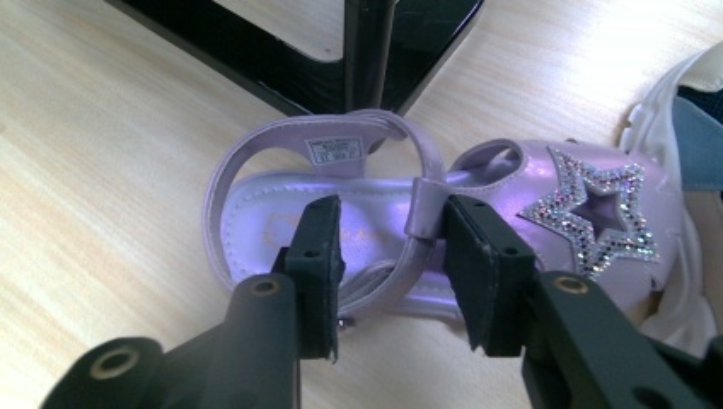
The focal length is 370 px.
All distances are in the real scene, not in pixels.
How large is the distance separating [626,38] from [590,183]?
148 mm

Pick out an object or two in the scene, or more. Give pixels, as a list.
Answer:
- lilac sandal [589, 205]

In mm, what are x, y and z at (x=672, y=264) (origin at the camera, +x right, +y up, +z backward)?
(117, -23, -138)

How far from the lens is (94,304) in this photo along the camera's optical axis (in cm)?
14.5

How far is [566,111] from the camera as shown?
19.0cm

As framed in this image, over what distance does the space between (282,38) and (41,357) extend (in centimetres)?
17.7

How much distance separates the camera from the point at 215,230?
123mm

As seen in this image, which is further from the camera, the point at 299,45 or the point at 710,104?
the point at 299,45

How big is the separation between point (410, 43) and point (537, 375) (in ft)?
0.546

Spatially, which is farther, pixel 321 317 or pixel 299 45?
pixel 299 45

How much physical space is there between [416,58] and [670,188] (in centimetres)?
12.2

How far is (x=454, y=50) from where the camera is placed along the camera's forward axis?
202mm

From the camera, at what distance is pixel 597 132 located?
0.612 ft

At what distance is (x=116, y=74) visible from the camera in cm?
18.7

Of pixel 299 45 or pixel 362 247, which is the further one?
pixel 299 45

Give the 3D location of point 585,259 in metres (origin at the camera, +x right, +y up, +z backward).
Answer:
(0.063, -0.016, -0.104)

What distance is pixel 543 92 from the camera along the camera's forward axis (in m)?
0.195

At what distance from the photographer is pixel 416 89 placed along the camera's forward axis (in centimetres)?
18.2
